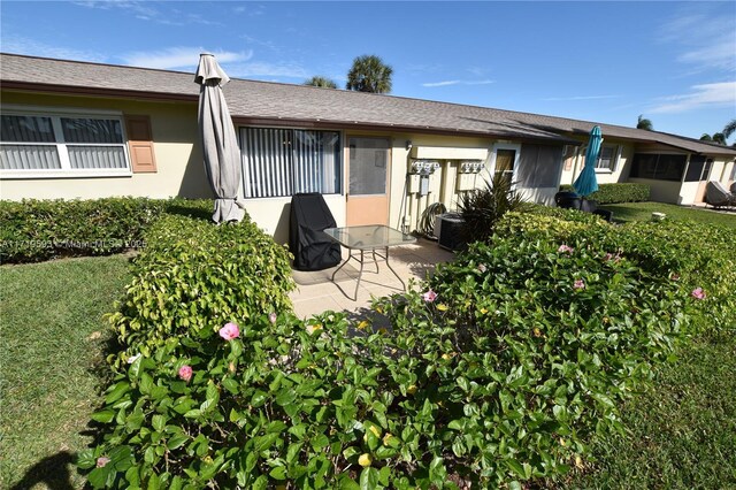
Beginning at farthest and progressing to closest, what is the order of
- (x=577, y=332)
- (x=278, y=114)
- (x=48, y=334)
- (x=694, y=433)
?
(x=278, y=114) > (x=48, y=334) > (x=694, y=433) > (x=577, y=332)

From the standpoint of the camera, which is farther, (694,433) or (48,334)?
(48,334)

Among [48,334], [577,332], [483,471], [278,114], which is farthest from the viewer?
[278,114]

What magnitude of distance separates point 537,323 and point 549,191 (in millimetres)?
10498

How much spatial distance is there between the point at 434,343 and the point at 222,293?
1.74 m

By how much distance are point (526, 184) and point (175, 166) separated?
9882 millimetres

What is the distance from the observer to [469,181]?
9.37 meters

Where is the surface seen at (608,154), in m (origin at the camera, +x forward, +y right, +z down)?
(16.86, 12.41, -4.65)

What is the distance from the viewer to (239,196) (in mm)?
6621

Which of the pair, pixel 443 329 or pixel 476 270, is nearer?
pixel 443 329

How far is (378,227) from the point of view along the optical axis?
6250 mm

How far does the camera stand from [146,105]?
6.27m

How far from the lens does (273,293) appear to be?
119 inches

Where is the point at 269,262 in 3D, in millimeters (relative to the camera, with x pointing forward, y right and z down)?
(3143, -944, 171)

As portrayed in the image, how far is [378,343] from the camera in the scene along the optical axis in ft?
6.55

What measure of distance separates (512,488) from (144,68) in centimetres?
1151

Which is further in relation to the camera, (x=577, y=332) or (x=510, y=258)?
(x=510, y=258)

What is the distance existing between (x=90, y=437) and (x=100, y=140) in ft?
19.4

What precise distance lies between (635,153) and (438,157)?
52.3ft

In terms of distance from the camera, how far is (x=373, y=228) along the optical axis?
622 cm

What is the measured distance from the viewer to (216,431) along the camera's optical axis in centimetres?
162

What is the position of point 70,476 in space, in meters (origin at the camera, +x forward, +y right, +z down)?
(2.14, -1.94, 1.51)

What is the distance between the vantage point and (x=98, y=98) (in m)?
5.83
